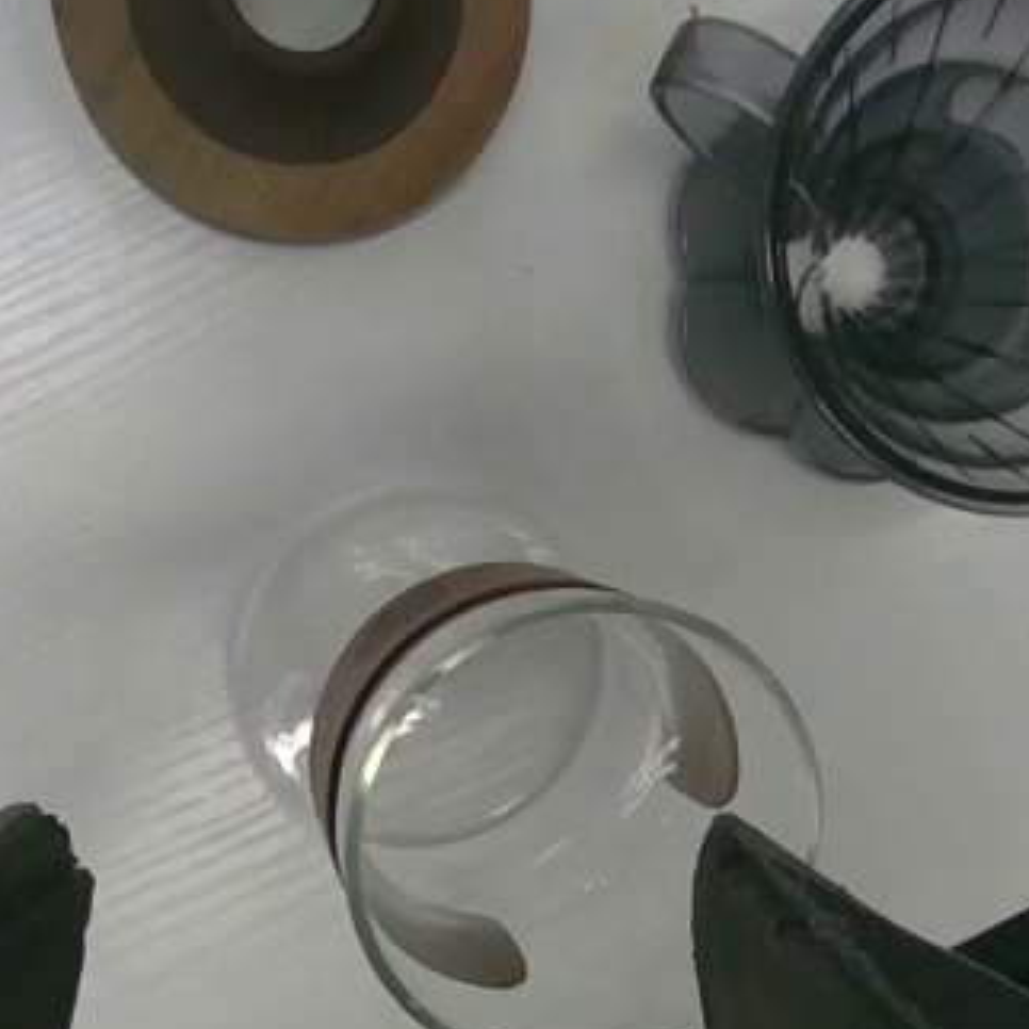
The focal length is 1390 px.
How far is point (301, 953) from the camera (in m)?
0.339
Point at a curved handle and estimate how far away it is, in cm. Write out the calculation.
Position in the image: (720, 81)
Edge pixels: (697, 153), (757, 33)
Span in pixels = √((757 − 697)² + (153 − 33)²) = 134 px
True span ≈ 2.9 cm
Distance from the camera = focal length × true span ÷ span in pixels = 1390 × 2.9 ÷ 134 = 30.1 cm
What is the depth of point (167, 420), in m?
0.308
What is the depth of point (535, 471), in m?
0.326
